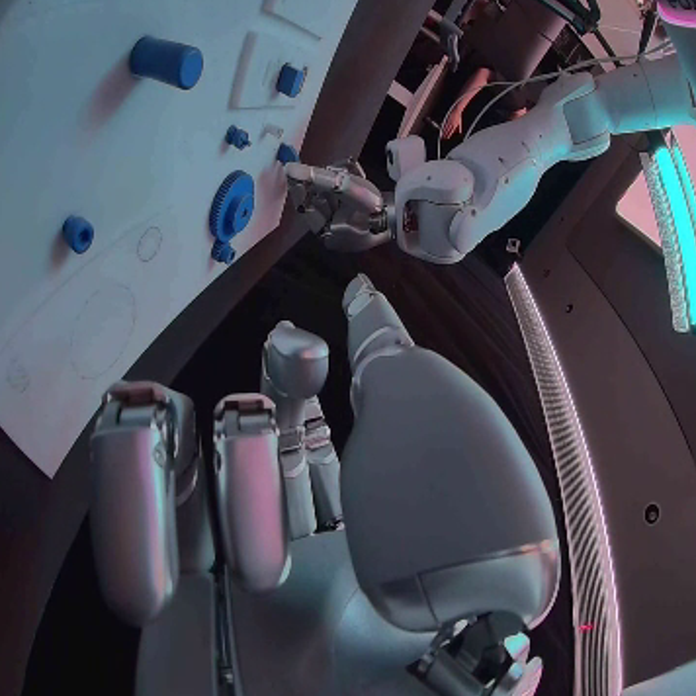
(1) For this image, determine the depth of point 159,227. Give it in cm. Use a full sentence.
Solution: Seen from the camera, point 159,227 lies at a depth of 16.2 centimetres.
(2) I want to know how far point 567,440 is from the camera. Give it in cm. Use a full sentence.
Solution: Seen from the camera, point 567,440 lies at a depth of 118.0 centimetres.
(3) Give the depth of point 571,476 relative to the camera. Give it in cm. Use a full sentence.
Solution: Point 571,476 appears at a camera distance of 105.9 centimetres.
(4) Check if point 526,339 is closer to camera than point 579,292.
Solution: no
